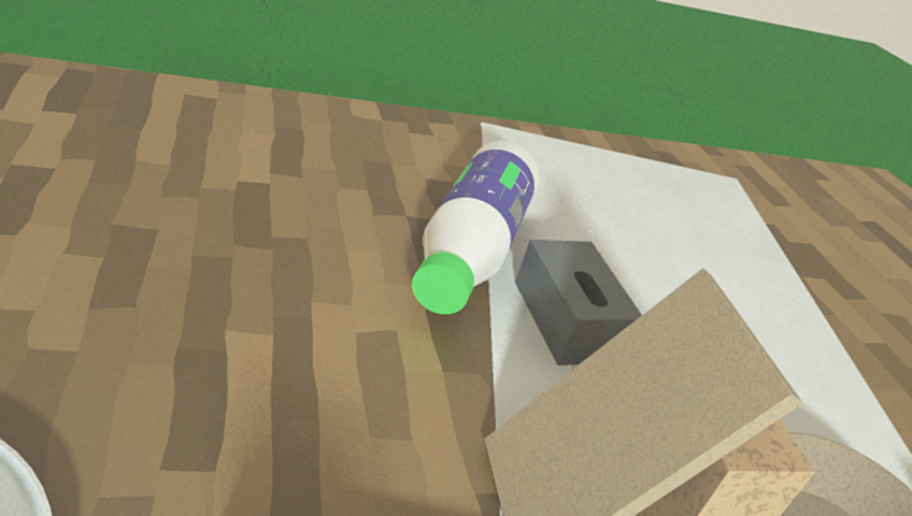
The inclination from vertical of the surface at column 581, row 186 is 90°.
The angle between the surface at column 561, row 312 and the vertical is 0°.
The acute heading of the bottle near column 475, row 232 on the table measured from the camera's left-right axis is 73°.
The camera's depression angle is 34°.
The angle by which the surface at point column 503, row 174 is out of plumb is 79°.
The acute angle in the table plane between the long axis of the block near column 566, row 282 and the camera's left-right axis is 74°.
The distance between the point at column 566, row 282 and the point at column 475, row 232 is 2 inches.
